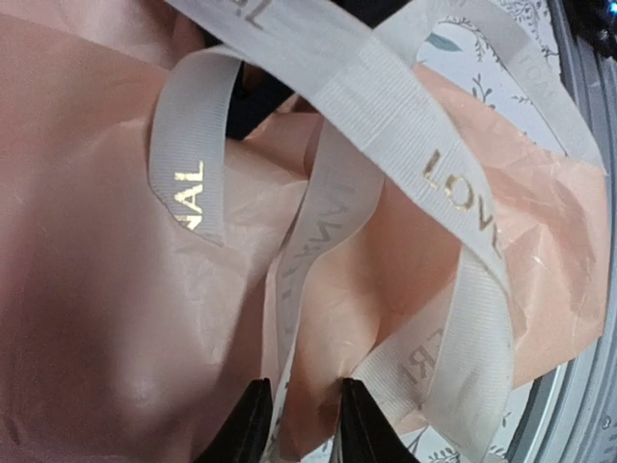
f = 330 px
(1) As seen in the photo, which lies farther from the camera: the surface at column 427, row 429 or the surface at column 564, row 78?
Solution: The surface at column 564, row 78.
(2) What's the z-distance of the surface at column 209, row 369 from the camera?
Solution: Approx. 4.2 inches.
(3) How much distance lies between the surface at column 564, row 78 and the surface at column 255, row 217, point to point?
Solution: Approx. 9.1 inches.
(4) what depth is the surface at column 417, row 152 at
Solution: Approx. 2.7 inches.
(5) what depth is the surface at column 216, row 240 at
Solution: Approx. 4.3 inches.
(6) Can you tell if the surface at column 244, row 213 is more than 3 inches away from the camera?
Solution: Yes.
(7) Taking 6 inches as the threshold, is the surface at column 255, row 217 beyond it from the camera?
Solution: No.
